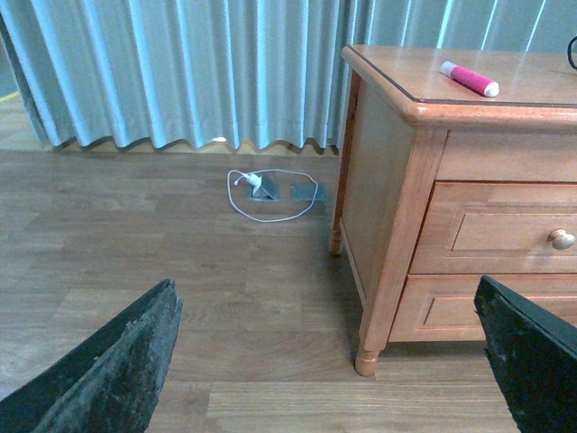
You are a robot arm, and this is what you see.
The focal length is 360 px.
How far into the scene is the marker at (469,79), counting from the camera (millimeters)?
418 millimeters
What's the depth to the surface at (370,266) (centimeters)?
60.5 centimeters
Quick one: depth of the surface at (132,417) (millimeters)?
81 millimeters
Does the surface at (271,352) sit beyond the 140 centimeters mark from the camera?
No
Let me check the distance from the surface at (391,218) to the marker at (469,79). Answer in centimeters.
18.7 centimeters
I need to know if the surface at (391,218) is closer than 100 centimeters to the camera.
Yes
